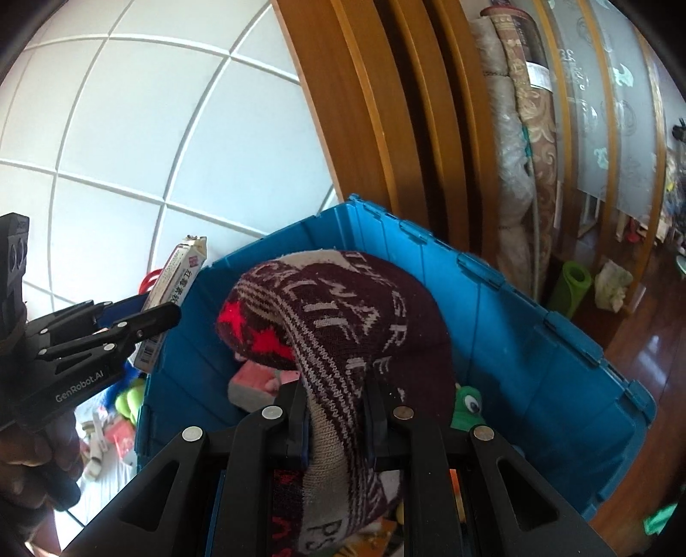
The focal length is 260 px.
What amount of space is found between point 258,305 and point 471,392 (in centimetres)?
23.9

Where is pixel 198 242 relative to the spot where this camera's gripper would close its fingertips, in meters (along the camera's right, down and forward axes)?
(-0.106, -0.074, 0.048)

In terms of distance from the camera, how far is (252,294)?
0.419 ft

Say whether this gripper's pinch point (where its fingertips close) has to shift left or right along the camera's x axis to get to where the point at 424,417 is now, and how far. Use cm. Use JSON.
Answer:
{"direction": "right", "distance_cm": 2.7}

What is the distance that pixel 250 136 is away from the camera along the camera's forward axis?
1.797ft

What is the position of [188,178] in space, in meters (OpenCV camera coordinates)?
(-0.380, -0.292, 0.549)

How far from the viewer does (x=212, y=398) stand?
1.143ft

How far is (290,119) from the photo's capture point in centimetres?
55.3

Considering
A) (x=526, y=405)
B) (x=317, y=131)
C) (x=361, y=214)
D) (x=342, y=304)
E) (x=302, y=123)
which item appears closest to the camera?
(x=342, y=304)

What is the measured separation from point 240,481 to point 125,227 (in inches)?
30.81

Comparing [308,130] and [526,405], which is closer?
[526,405]

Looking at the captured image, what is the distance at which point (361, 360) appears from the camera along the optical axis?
97 mm

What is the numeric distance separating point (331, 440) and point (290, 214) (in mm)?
683

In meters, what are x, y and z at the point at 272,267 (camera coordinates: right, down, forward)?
(-0.034, -0.013, 0.135)

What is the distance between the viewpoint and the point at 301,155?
24.23 inches

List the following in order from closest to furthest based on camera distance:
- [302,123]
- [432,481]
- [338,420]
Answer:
[432,481] → [338,420] → [302,123]

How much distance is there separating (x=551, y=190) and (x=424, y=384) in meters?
0.996

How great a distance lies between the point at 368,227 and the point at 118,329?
41.6 cm

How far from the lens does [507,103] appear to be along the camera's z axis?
53.2cm

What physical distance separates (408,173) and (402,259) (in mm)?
306

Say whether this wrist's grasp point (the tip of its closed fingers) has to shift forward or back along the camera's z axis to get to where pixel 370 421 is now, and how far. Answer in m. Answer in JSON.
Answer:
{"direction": "back", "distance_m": 0.051}

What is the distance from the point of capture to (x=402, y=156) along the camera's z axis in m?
0.539

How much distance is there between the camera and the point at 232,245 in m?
0.684

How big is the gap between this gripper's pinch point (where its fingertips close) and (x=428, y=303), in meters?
0.056

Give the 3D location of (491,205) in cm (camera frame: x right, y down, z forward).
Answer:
(47.5, -27.3, 68.9)

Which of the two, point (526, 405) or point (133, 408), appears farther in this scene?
point (133, 408)

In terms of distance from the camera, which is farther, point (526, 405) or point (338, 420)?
point (526, 405)
